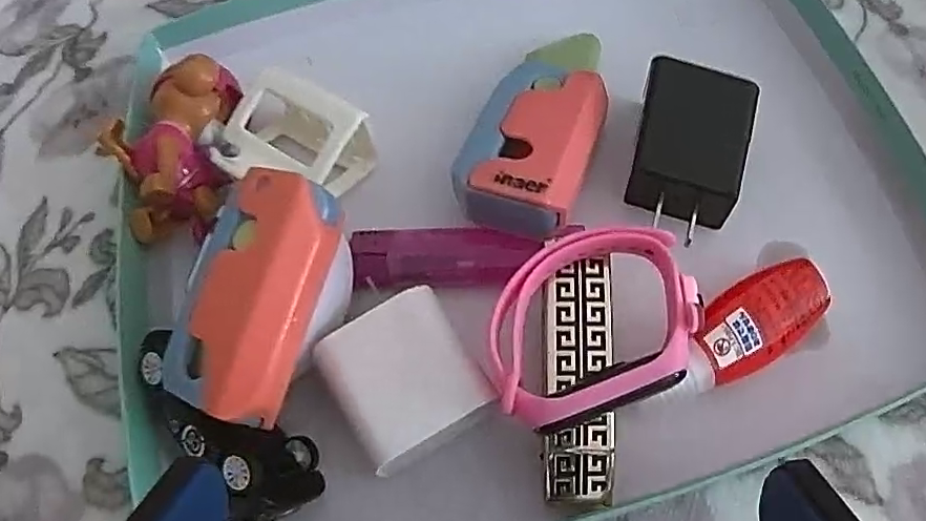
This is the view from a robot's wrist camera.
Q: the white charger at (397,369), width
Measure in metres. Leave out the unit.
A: 0.039
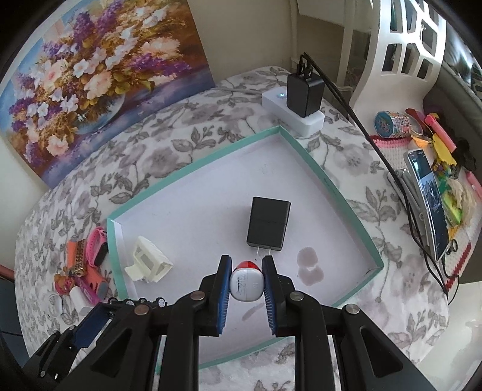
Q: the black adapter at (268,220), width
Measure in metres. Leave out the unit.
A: 0.038
